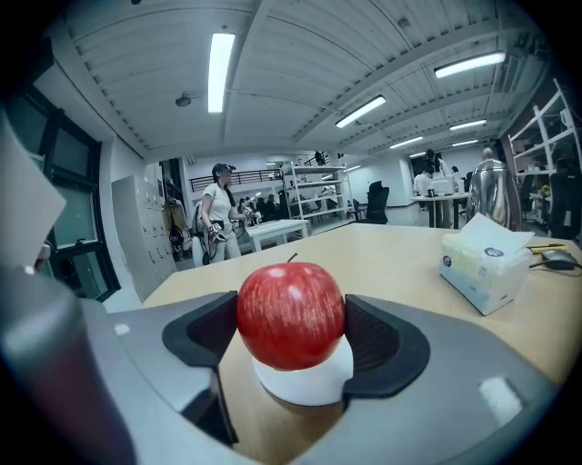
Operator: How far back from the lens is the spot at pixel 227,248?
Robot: Approx. 1.45 metres
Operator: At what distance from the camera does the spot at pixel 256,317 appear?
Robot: Approx. 0.07 metres
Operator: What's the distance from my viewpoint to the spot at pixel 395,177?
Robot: Approx. 4.41 metres
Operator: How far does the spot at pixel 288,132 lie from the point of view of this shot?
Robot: Approx. 3.06 metres
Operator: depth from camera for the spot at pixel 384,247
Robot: Approx. 0.36 metres
